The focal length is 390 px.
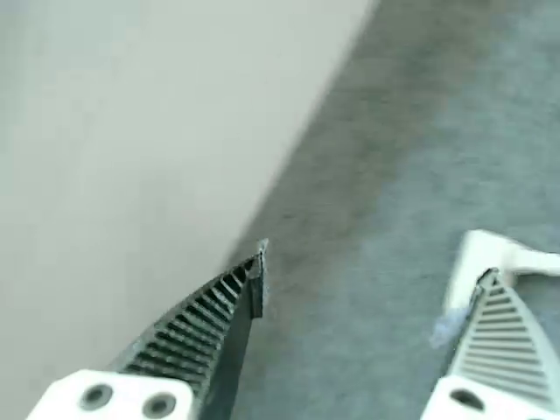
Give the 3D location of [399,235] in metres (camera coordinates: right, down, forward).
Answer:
(0.084, 0.018, 0.277)

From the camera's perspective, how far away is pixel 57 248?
0.278 meters

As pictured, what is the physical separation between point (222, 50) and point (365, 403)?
25.6cm

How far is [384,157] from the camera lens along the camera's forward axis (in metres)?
0.296

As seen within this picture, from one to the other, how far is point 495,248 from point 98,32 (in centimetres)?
25.2

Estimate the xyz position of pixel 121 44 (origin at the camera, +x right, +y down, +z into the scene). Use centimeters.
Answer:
(-9.0, -9.4, 22.5)

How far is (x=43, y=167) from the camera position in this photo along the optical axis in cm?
24.4

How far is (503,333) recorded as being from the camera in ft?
0.290

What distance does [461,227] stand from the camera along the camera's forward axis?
25.0 centimetres

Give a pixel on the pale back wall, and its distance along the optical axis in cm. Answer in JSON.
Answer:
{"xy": [131, 131], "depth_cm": 25.7}

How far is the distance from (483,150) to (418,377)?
0.487 feet

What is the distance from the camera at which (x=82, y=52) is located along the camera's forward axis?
0.216m

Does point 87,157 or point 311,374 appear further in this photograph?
point 311,374

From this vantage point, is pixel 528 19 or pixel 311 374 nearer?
pixel 528 19

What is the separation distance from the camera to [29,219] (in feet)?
0.844

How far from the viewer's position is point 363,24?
1.042 feet

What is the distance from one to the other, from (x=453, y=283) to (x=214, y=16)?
0.726 feet
